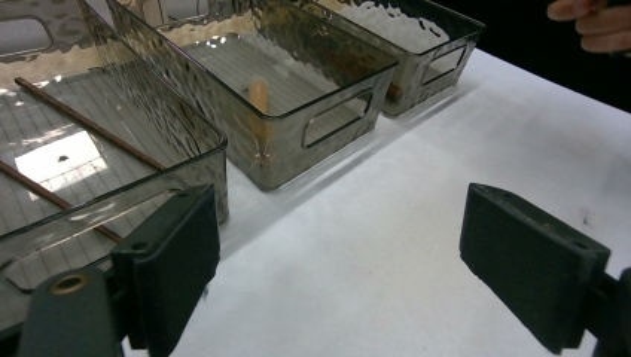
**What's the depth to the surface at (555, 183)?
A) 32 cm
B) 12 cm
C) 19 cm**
A

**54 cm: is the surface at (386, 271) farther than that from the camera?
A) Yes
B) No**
B

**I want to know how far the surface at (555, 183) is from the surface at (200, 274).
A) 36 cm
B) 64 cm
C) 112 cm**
A

